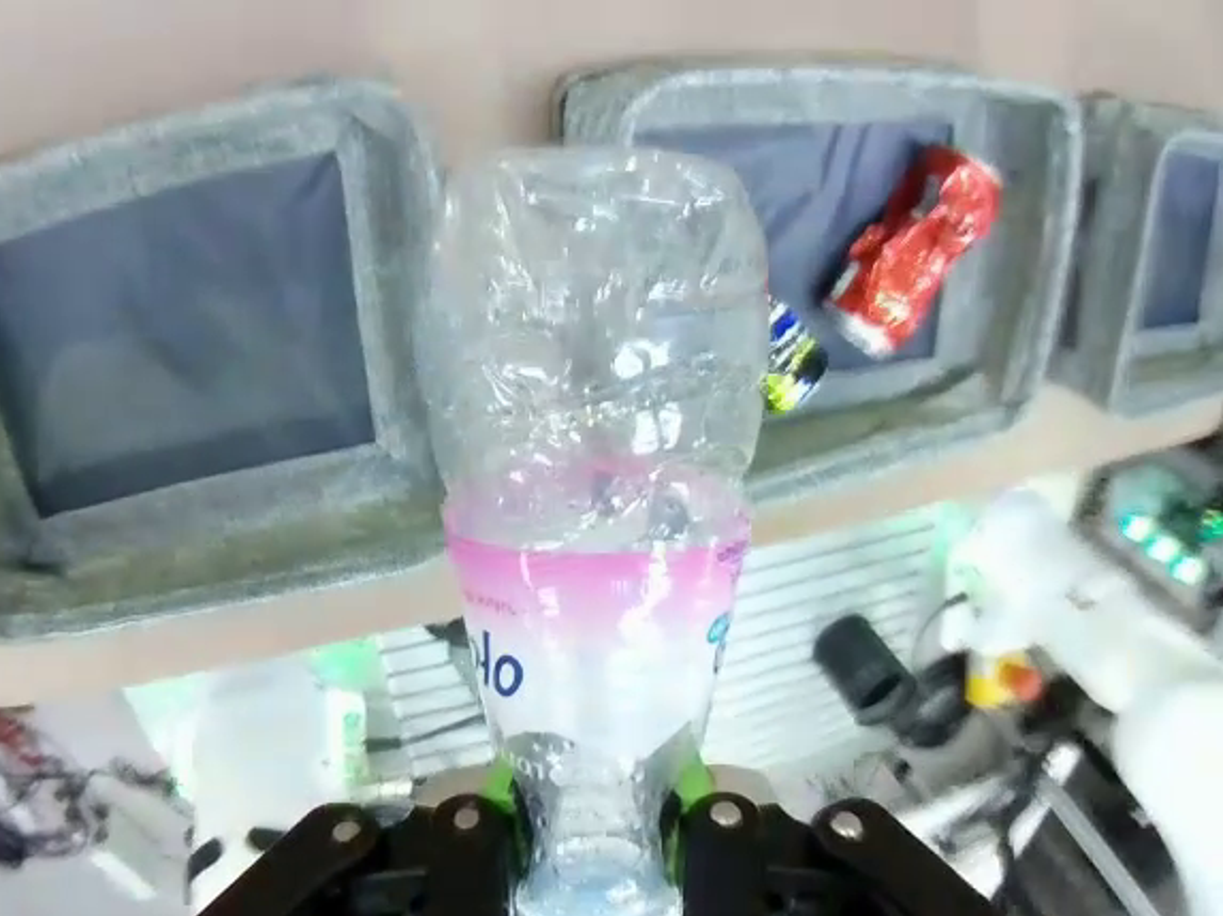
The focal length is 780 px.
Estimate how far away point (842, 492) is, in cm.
52.2
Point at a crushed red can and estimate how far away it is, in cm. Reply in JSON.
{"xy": [946, 201], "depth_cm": 36.4}
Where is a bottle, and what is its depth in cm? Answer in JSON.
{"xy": [596, 340], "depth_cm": 9.2}
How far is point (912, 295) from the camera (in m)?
0.392
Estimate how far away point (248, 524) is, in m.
0.412
